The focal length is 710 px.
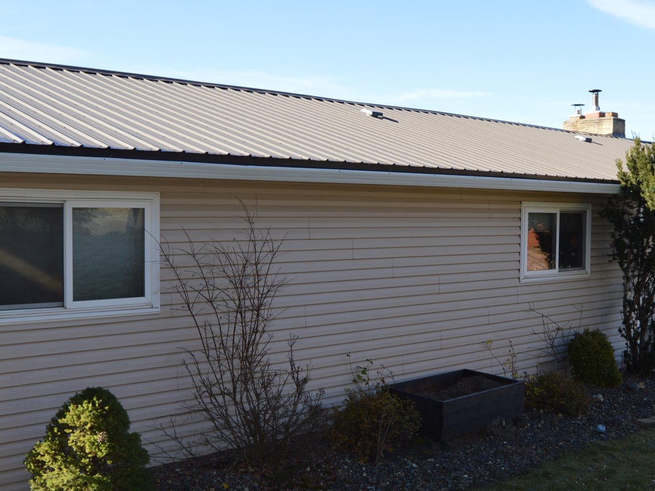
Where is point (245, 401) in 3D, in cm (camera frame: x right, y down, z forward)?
(-79, 153, 703)

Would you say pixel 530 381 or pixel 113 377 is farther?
pixel 530 381

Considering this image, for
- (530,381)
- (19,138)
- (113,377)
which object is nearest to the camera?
(19,138)

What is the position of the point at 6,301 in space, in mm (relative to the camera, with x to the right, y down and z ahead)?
(-2540, 450, 5926)

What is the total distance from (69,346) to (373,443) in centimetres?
296

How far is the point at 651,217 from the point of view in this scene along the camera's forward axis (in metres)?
9.92

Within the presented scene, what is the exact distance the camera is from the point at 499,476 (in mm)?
6627

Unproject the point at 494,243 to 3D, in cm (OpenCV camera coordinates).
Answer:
(224, -3, 938)

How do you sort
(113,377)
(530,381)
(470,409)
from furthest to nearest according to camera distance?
(530,381) → (470,409) → (113,377)

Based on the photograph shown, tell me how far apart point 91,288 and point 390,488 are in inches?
124

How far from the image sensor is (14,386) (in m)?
5.91

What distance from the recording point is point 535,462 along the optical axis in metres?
7.03

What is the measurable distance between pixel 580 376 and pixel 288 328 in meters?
4.81

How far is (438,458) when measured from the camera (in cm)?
699

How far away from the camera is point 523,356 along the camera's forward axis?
975cm

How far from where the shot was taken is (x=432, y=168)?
7934 mm

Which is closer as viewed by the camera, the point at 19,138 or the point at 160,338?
the point at 19,138

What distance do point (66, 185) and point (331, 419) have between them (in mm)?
3529

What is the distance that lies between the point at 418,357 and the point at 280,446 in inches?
102

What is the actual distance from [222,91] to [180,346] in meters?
4.92

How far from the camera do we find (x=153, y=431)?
21.7 ft

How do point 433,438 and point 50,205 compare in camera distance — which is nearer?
point 50,205

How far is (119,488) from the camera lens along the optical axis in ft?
16.9
